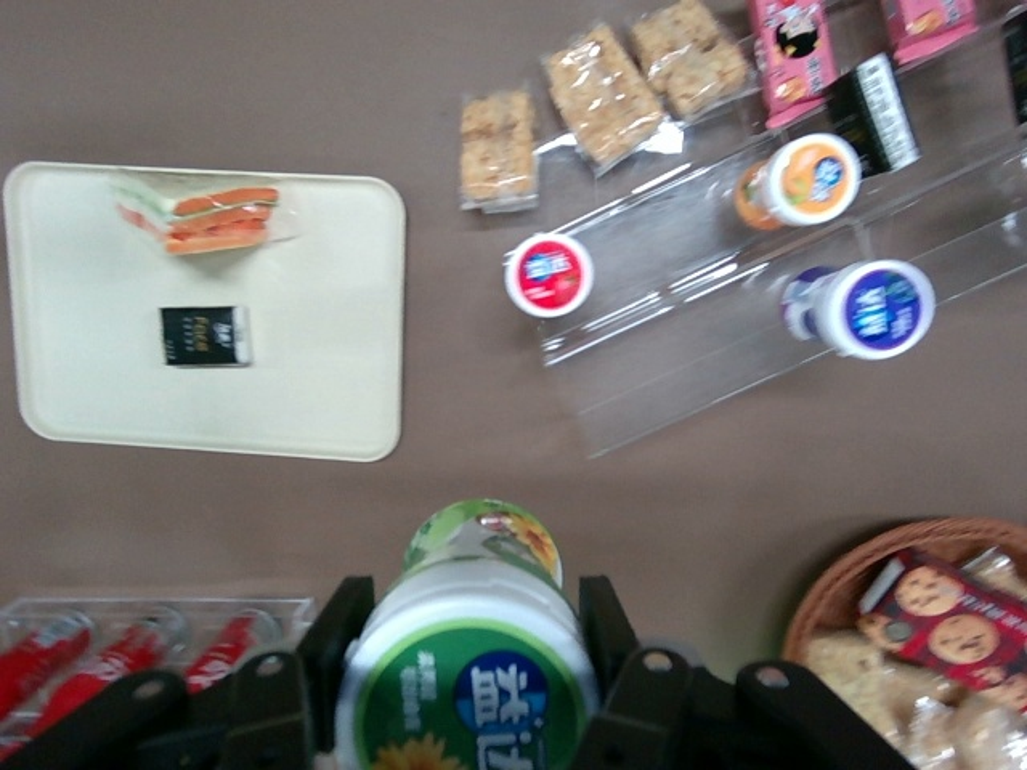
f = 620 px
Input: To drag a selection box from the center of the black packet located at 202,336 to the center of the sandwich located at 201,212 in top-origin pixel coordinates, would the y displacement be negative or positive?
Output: Negative.
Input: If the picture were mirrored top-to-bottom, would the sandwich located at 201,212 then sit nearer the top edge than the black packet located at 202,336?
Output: No.
